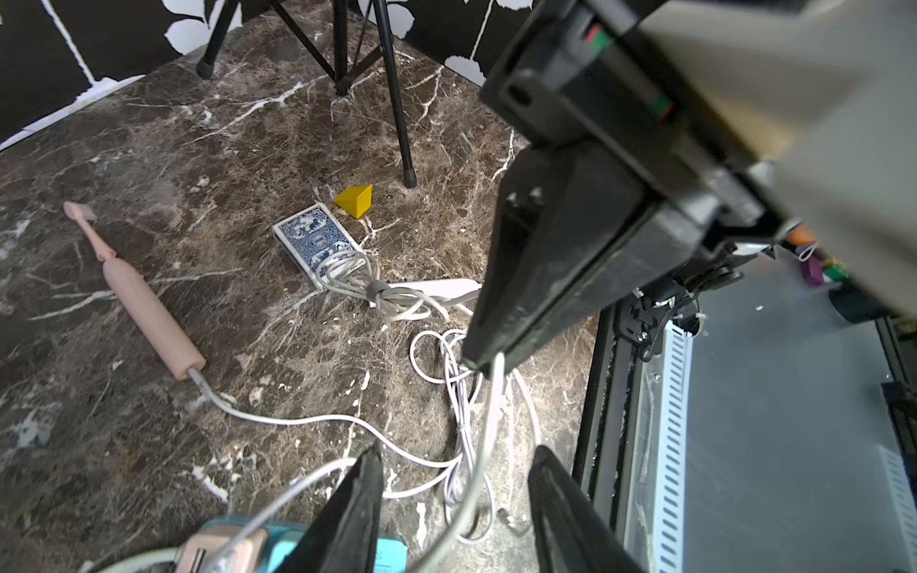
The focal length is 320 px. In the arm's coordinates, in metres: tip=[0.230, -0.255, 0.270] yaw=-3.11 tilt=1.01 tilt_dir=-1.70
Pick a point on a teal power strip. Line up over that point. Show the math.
Teal power strip: at (389, 546)
Going straight down, the gripper lands at: (387, 471)
Error right in the image ≈ 0.005 m
Error up in the image ≈ -0.050 m
Image right, in the arm's axes = (cos(yaw), sin(yaw)) = (cos(-3.11), sin(-3.11)) = (-1.000, -0.032)
Image up, in the arm's axes = (-sin(yaw), cos(yaw)) = (0.032, -1.000)
Move = error right · image right + error up · image up = 0.005 · (-1.000, -0.032) + (-0.050) · (0.032, -1.000) = (-0.007, 0.050) m
Target = tip + move = (0.230, -0.255) + (-0.007, 0.050) = (0.223, -0.205) m
Length of the move = √((-0.007)² + 0.050²) = 0.050 m
Lined up before the move (within 0.02 m)? 0.050 ≥ 0.02, so no
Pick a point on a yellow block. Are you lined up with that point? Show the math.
Yellow block: at (355, 199)
Going straight down, the gripper lands at: (387, 471)
Error right in the image ≈ -0.066 m
Error up in the image ≈ 0.276 m
Image right, in the arm's axes = (cos(yaw), sin(yaw)) = (cos(-3.11), sin(-3.11)) = (-1.000, -0.032)
Image up, in the arm's axes = (-sin(yaw), cos(yaw)) = (0.032, -1.000)
Move = error right · image right + error up · image up = -0.066 · (-1.000, -0.032) + 0.276 · (0.032, -1.000) = (0.075, -0.274) m
Target = tip + move = (0.230, -0.255) + (0.075, -0.274) = (0.305, -0.529) m
Length of the move = √(0.075² + (-0.274)²) = 0.284 m
Lined up (within 0.02 m)? 0.284 ≥ 0.02, so no
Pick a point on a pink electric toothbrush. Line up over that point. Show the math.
Pink electric toothbrush: at (164, 333)
Going straight down, the gripper lands at: (387, 471)
Error right in the image ≈ -0.214 m
Error up in the image ≈ 0.105 m
Image right, in the arm's axes = (cos(yaw), sin(yaw)) = (cos(-3.11), sin(-3.11)) = (-1.000, -0.032)
Image up, in the arm's axes = (-sin(yaw), cos(yaw)) = (0.032, -1.000)
Move = error right · image right + error up · image up = -0.214 · (-1.000, -0.032) + 0.105 · (0.032, -1.000) = (0.217, -0.098) m
Target = tip + move = (0.230, -0.255) + (0.217, -0.098) = (0.447, -0.353) m
Length of the move = √(0.217² + (-0.098)²) = 0.238 m
Lined up before the move (within 0.02 m)? 0.238 ≥ 0.02, so no
